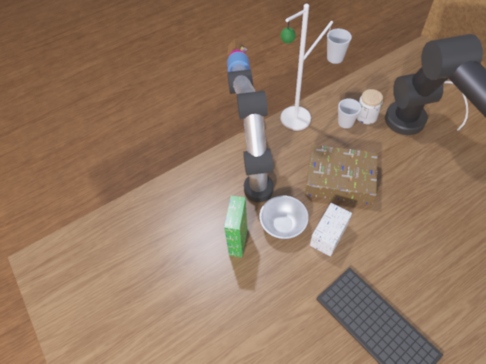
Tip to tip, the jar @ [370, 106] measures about 11.4 cm.
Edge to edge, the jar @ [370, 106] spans 6.6 cm.
